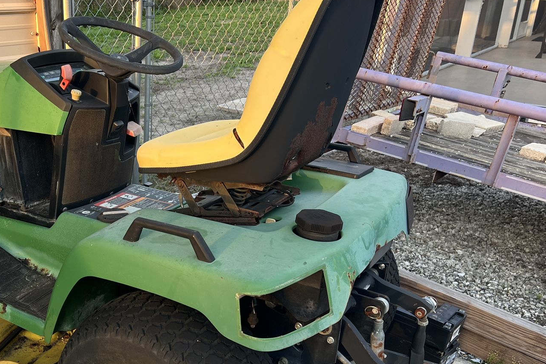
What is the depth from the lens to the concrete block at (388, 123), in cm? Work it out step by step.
Edges: (380, 109), (391, 136)
True span across the line of sight ≈ 22.3 cm
Span in pixels = √((391 − 380)² + (136 − 109)²) = 29 px
Focal length ≈ 600 px
Distance from the camera = focal length × true span ÷ span in pixels = 600 × 22.3 ÷ 29 = 461.4 cm
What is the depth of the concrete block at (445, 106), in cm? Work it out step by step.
Edges: (430, 104), (457, 110)
True span across the line of sight ≈ 23.0 cm
Span in pixels = √((457 − 430)² + (110 − 104)²) = 28 px
Distance from the camera = focal length × true span ÷ span in pixels = 600 × 23.0 ÷ 28 = 492.9 cm
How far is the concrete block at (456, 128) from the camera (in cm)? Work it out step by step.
Edges: (438, 125), (473, 132)
True span across the line of sight ≈ 27.1 cm
Span in pixels = √((473 − 438)² + (132 − 125)²) = 36 px
Distance from the camera = focal length × true span ÷ span in pixels = 600 × 27.1 ÷ 36 = 451.7 cm
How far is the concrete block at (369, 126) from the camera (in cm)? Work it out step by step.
Edges: (351, 130), (384, 118)
True span across the line of sight ≈ 27.2 cm
Span in pixels = √((384 − 351)² + (130 − 118)²) = 35 px
Distance from the camera = focal length × true span ÷ span in pixels = 600 × 27.2 ÷ 35 = 466.3 cm
